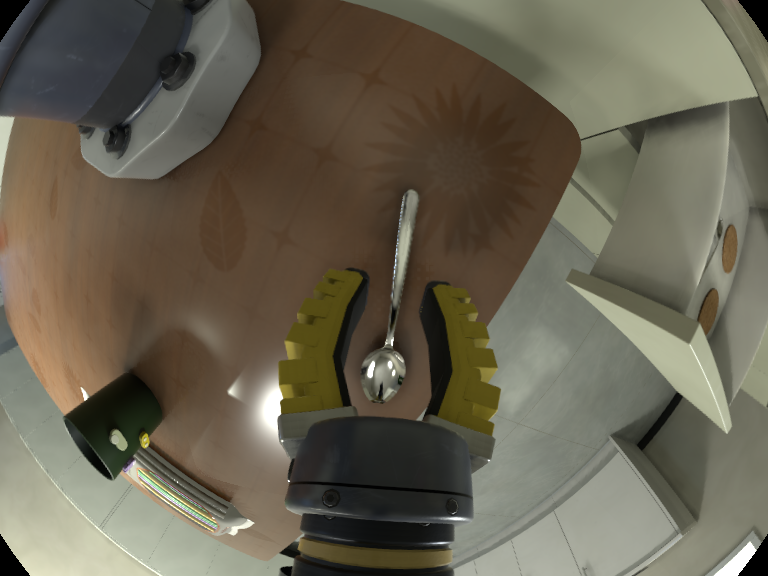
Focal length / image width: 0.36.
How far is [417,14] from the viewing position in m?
0.25

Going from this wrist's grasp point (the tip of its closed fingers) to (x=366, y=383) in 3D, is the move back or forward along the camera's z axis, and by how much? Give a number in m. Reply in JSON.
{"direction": "forward", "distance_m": 0.055}

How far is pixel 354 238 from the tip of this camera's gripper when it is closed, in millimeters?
60

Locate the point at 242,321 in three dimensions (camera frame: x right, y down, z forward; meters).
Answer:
(-0.100, 0.024, 0.176)

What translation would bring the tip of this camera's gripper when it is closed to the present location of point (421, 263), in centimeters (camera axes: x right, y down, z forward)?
(1.8, -2.6, 4.1)

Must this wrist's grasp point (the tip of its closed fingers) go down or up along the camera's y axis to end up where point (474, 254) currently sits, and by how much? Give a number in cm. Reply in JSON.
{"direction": "up", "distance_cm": 3.2}

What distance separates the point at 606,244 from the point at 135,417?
53.7cm

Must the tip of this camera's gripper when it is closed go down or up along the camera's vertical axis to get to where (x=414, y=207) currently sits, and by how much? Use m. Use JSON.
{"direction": "up", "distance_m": 0.057}

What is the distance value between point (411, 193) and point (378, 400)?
0.14m

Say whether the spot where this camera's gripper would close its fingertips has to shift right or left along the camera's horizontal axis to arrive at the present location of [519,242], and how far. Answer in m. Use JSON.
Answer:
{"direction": "right", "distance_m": 0.081}

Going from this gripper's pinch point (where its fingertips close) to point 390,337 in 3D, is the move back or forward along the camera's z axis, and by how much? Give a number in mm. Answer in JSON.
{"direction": "forward", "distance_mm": 38}

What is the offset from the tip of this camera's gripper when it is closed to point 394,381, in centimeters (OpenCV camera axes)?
(0.3, 5.2, 5.7)

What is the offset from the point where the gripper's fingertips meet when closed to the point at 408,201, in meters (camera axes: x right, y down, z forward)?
(0.009, -0.060, 0.029)

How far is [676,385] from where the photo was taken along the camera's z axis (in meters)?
0.27

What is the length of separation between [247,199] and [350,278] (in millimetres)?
96

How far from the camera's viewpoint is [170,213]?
0.16m

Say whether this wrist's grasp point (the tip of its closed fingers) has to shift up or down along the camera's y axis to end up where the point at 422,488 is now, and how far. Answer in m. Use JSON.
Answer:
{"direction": "down", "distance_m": 0.029}

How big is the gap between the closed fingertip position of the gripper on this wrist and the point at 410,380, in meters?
0.08

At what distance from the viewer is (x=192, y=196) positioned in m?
0.15

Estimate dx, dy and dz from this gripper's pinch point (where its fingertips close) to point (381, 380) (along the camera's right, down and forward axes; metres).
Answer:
(-0.006, 0.052, 0.059)
